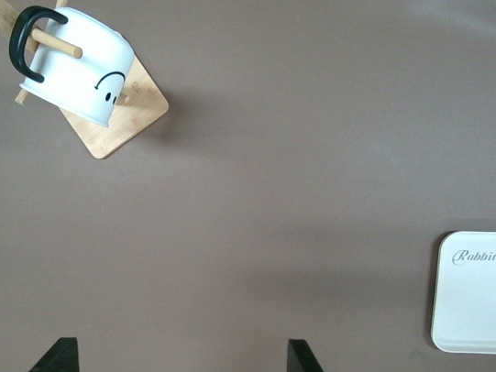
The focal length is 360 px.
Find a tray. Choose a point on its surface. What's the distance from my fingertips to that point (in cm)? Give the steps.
Where the fingertips would meet: pixel (183, 358), depth ≈ 16.4 cm
Tray: pixel (468, 293), depth ≈ 62.6 cm
Forward = object depth − fingertip depth = 62.6 − 16.4 = 46.2 cm
Right of the fingertips ≈ 47.9 cm
Down from the fingertips ≈ 6.2 cm
Distance = √(forward² + right² + down²) = √(46.2² + 47.9² + 6.2²) = 66.8 cm
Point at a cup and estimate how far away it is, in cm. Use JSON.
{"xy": [84, 79], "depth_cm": 33.7}
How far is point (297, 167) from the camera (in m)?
0.616
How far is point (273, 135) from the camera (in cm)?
61.2
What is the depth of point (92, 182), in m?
0.636
